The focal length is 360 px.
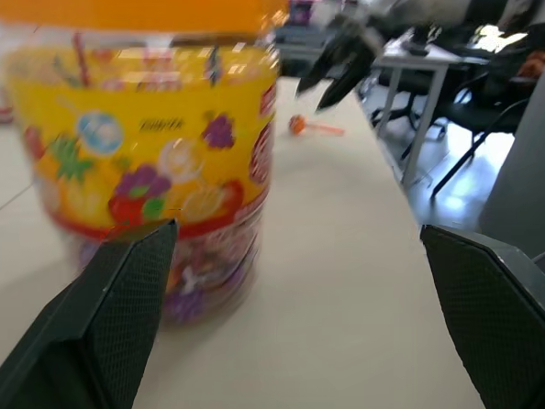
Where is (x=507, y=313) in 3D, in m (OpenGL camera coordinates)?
(0.043, -0.020, -0.065)

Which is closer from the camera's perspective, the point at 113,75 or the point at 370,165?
the point at 113,75

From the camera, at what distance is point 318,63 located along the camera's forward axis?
1.442ft

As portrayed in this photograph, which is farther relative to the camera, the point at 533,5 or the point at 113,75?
the point at 533,5

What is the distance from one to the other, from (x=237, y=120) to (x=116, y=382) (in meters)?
0.104

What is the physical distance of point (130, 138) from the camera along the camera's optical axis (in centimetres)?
12.8

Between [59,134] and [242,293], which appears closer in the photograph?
[59,134]

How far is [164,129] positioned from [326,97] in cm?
33.7

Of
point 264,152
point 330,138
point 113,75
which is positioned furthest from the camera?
point 330,138

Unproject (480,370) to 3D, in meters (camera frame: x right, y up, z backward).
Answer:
(0.043, -0.035, -0.073)

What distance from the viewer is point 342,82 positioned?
41.4 cm

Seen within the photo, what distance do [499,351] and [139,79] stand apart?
0.122 m

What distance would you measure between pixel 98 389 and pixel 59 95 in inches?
3.86

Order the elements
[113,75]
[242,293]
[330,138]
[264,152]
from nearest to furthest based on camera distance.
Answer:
[113,75] < [264,152] < [242,293] < [330,138]

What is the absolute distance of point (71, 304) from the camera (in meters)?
0.060

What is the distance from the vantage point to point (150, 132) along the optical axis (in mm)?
128

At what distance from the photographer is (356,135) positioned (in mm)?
523

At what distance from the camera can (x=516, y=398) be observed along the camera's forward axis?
0.063 meters

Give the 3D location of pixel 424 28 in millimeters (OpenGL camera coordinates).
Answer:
(157, 182, -373)

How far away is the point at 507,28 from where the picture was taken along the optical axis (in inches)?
13.46

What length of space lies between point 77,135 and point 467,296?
0.128m

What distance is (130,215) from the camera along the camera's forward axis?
0.145 meters
